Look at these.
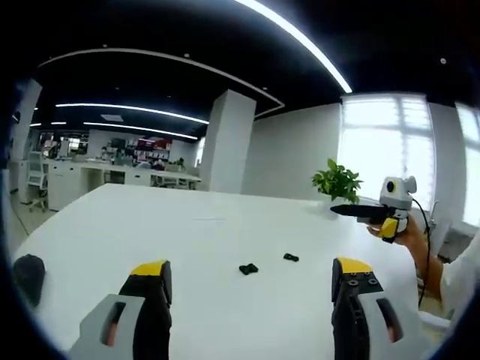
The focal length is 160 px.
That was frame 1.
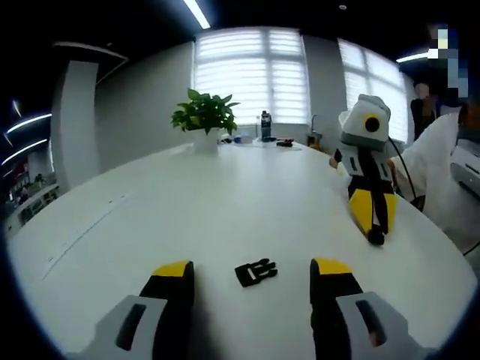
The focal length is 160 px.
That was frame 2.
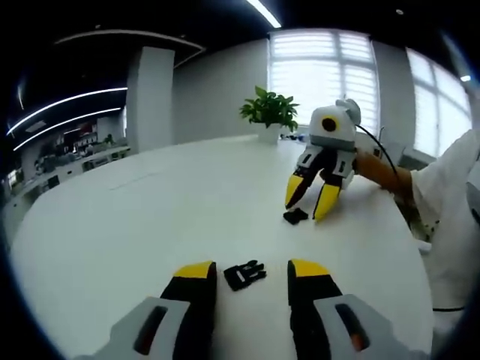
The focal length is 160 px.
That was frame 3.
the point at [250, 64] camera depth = 206 cm.
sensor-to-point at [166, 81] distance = 230 cm.
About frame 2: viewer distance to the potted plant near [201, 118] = 74 cm.
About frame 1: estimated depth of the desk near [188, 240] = 30 cm.
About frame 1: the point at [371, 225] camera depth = 27 cm.
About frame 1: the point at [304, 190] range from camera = 271 cm.
